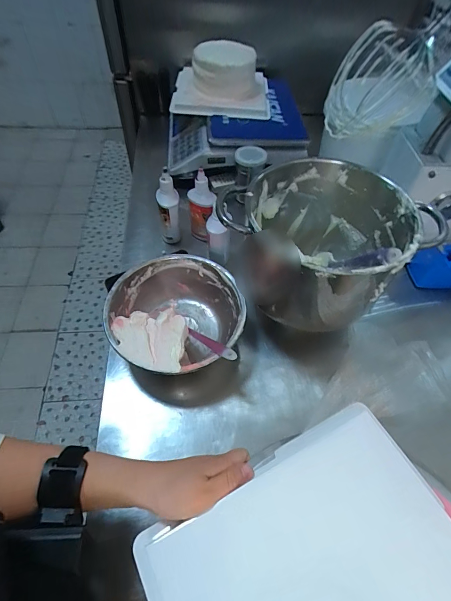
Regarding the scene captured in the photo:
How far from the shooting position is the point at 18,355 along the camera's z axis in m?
1.347

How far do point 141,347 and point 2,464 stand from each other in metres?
0.204

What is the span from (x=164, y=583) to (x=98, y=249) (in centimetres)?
159.6

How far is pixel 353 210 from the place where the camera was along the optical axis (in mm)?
552

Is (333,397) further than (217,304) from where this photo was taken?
No

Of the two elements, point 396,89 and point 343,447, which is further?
point 396,89

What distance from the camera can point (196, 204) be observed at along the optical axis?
0.627 metres

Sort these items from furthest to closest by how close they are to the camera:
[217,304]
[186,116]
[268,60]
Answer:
[268,60] → [186,116] → [217,304]

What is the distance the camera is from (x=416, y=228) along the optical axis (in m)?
0.428

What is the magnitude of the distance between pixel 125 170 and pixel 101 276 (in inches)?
31.63

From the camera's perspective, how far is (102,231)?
5.711 ft

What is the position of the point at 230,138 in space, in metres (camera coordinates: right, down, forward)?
(0.012, -0.364, 0.746)

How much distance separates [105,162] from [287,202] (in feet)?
5.871

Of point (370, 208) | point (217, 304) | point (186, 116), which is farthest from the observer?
point (186, 116)

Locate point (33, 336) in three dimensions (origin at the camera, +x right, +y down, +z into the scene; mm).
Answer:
(-808, 150, 1401)

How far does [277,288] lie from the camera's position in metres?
0.522

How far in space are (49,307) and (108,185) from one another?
0.873m

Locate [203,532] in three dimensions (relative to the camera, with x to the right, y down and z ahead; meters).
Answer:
(-0.020, 0.210, 0.301)

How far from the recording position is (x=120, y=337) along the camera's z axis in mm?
472

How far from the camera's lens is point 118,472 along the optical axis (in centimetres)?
31.0

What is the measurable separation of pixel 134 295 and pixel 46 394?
3.122ft

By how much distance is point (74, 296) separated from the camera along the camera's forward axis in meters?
1.503

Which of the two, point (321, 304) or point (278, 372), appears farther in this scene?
point (278, 372)
